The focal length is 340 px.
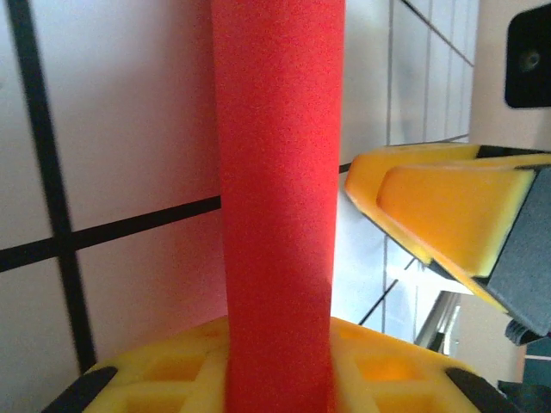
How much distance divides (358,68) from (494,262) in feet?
0.391

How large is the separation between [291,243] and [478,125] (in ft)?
2.083

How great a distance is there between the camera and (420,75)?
0.272 metres

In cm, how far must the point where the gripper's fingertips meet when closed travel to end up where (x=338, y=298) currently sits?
9.4

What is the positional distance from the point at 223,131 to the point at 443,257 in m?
0.079

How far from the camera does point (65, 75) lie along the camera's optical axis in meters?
0.066

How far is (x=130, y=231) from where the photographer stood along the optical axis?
80 mm

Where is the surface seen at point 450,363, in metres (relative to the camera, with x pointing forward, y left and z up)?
(0.066, -0.035, -0.030)

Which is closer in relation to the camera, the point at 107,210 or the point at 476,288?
the point at 107,210

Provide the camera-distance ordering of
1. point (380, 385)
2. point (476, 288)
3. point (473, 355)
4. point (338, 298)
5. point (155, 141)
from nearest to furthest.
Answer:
point (380, 385) → point (155, 141) → point (476, 288) → point (338, 298) → point (473, 355)

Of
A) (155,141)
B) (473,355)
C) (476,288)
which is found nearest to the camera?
(155,141)

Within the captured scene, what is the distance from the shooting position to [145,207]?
82mm

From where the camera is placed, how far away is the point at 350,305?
197 millimetres

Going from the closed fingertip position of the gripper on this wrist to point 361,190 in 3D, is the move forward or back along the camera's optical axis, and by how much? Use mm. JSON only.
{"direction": "forward", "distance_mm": 47}

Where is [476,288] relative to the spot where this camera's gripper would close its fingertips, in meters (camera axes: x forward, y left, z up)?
(0.015, -0.064, 0.008)

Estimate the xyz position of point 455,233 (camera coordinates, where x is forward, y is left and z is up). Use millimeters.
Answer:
(100, -54, -7)

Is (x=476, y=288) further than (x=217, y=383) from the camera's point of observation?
Yes

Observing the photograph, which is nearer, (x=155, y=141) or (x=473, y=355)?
(x=155, y=141)

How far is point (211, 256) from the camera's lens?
0.102 metres

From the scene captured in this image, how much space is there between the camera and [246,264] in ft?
0.210

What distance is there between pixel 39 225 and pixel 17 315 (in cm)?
1.7

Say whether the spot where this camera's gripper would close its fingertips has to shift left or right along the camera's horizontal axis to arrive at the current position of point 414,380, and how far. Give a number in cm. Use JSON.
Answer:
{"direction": "right", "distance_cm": 2.4}

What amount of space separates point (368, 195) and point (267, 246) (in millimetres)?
87

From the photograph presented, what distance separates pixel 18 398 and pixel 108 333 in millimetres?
19

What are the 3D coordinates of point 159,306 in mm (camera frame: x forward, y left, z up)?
(89, 30, -26)

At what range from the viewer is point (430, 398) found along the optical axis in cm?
5.9

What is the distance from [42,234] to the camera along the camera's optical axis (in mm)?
65
